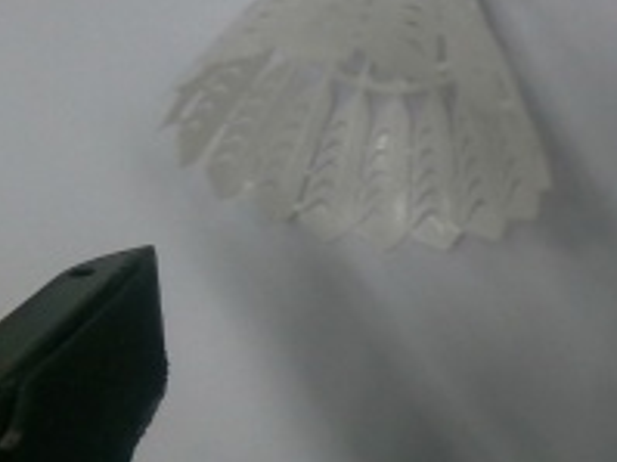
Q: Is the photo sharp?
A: No, it looks soft and somewhat blurry.
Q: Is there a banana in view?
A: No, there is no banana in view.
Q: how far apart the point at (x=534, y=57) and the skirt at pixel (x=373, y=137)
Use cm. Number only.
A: 3.9
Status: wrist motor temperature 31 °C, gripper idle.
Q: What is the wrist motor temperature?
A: The wrist motor temperature is 31 °C.
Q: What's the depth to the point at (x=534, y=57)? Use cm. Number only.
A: 14.2
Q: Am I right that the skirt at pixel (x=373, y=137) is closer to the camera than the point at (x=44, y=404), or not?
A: No
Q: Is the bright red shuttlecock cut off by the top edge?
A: It's cut off there, but it's whitish, not red.
